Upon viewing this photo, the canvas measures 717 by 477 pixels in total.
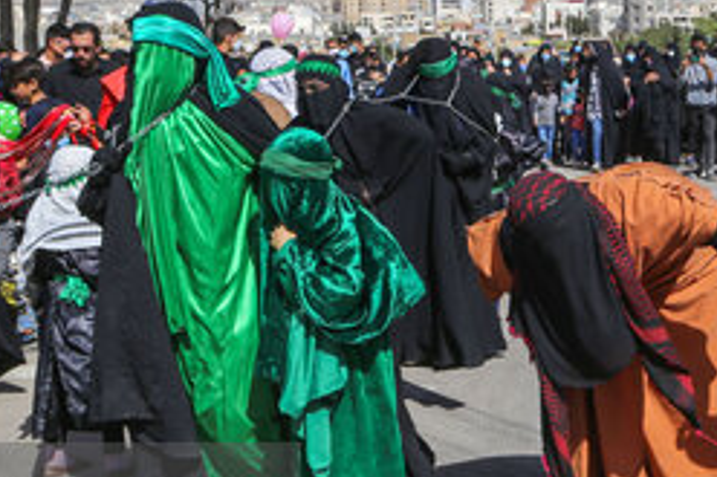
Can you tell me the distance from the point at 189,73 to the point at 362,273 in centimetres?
100

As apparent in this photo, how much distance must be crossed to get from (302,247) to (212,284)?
0.45 m

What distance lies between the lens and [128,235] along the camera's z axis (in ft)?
14.5

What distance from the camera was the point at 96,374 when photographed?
4455 mm

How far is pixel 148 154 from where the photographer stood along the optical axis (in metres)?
4.37

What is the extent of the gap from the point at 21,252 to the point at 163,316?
4.76 feet

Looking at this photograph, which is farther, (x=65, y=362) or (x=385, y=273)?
(x=65, y=362)

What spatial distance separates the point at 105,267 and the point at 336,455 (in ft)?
3.52

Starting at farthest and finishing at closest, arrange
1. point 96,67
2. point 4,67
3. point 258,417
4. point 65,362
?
point 4,67 > point 96,67 > point 65,362 > point 258,417

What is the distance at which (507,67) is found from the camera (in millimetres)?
21170

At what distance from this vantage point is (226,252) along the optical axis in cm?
440

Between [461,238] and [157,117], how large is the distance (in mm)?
3265

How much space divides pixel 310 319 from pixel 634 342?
3.63 ft

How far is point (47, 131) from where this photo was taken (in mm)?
7093

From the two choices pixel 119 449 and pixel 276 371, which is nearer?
pixel 276 371

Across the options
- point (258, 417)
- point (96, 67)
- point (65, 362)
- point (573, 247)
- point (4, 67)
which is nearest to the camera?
point (573, 247)

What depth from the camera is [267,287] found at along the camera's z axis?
4.32 m

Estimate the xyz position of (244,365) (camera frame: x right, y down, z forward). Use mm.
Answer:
(-403, 461, 4425)

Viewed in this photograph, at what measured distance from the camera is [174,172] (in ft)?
14.3

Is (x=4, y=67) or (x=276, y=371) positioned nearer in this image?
(x=276, y=371)

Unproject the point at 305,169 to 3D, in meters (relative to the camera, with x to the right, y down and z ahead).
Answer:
(-0.17, -0.23, 3.92)

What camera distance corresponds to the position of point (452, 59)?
766 cm

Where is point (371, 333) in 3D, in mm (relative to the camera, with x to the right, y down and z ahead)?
(52, 329, 4114)
